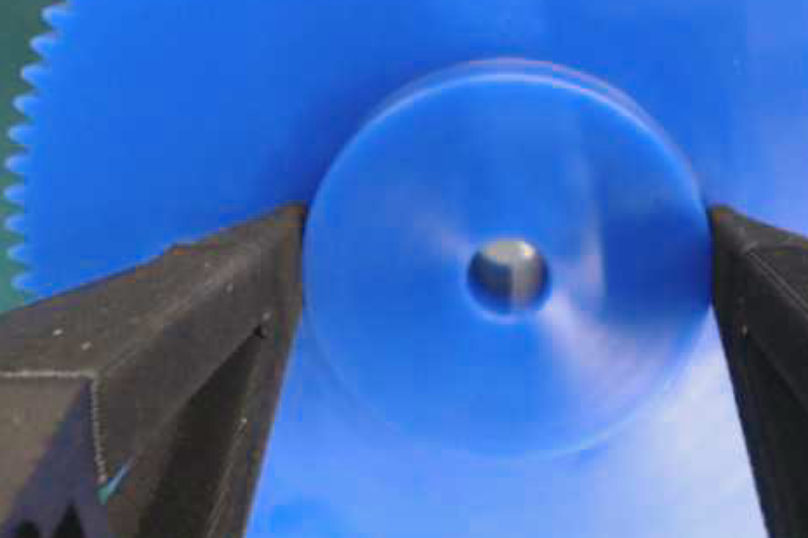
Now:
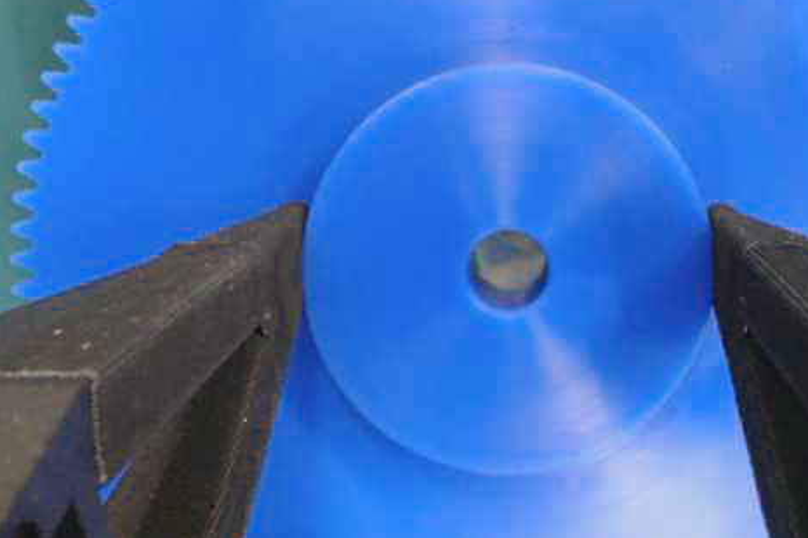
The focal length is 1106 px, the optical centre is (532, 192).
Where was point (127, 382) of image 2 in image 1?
on the gripper
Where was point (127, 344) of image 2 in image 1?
on the gripper
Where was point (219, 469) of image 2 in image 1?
on the gripper
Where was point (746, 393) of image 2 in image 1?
on the gripper
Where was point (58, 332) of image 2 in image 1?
on the gripper
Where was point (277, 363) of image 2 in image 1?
on the gripper
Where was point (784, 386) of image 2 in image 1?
on the gripper
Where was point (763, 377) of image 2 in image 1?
on the gripper
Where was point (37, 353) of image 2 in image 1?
on the gripper
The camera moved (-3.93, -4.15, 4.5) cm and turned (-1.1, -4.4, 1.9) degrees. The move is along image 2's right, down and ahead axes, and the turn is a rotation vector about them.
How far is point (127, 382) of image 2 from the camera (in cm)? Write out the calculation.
Same point in image 1: it moves with the camera, so can't triangulate
Depth by eye ≈ 10.5 cm
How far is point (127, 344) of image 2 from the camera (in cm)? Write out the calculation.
Same point in image 1: it moves with the camera, so can't triangulate
Depth by eye ≈ 10.6 cm
